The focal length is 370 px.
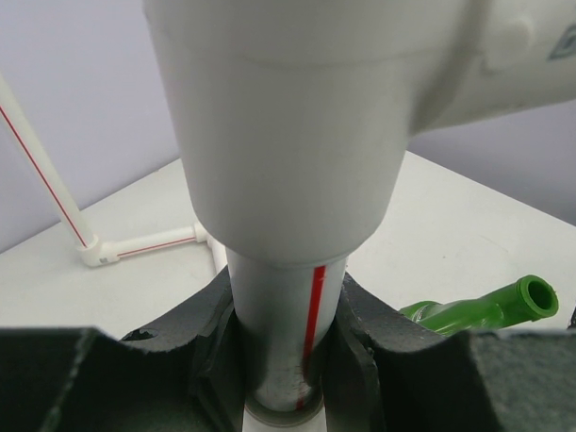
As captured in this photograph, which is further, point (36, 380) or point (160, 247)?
point (160, 247)

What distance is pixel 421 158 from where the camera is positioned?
75.8 cm

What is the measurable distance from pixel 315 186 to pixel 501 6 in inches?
1.26

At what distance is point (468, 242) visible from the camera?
1.950 ft

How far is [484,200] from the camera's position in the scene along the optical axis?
668mm

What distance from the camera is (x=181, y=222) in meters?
0.62

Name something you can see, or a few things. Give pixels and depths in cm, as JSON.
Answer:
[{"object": "table", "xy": [147, 287], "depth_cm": 53.5}, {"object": "pipe", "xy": [284, 329], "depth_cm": 8.5}]

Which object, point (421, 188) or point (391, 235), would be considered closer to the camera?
point (391, 235)

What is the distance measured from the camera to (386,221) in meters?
0.63

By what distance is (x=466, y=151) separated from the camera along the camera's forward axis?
0.75 meters

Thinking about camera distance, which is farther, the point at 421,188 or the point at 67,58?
the point at 421,188

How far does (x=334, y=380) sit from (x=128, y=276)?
52.0 cm

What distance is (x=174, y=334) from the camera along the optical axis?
72 mm

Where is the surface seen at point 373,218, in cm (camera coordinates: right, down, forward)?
(1.6, 0.0, 6.7)

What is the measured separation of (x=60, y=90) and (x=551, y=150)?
801 mm

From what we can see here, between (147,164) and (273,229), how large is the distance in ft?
2.29

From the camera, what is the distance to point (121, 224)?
618mm

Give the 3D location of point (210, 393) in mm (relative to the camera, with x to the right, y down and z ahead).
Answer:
(-14, 33, 67)
